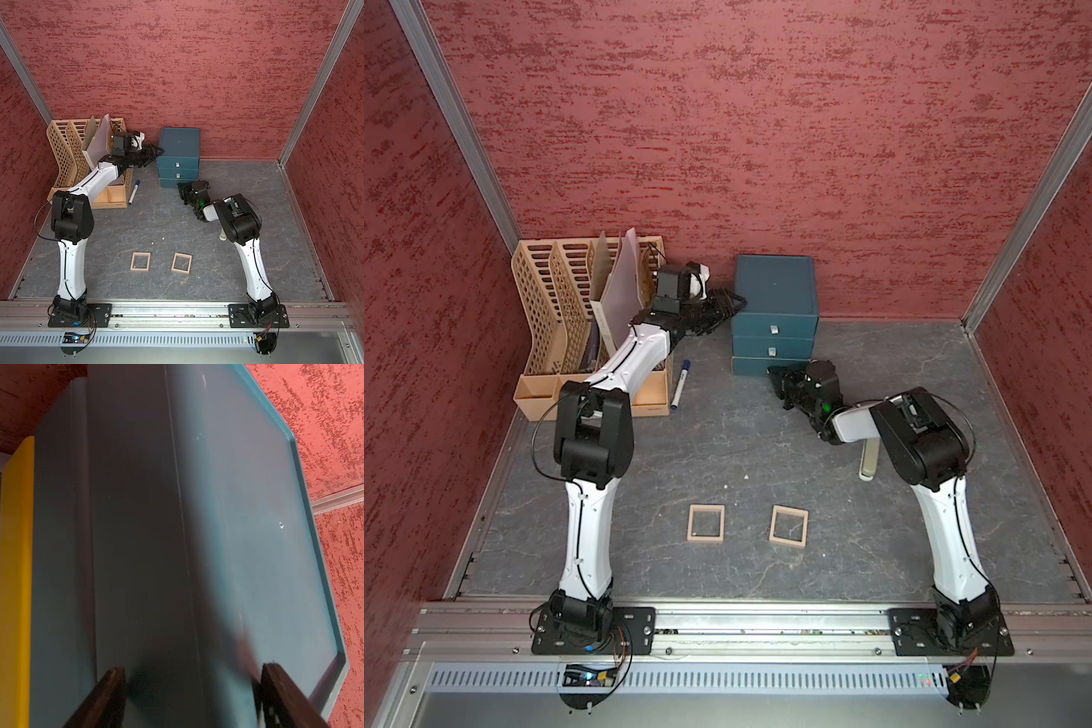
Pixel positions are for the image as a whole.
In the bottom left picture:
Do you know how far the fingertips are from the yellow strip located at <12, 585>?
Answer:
The yellow strip located at <12, 585> sits 160 millimeters from the gripper's fingertips.
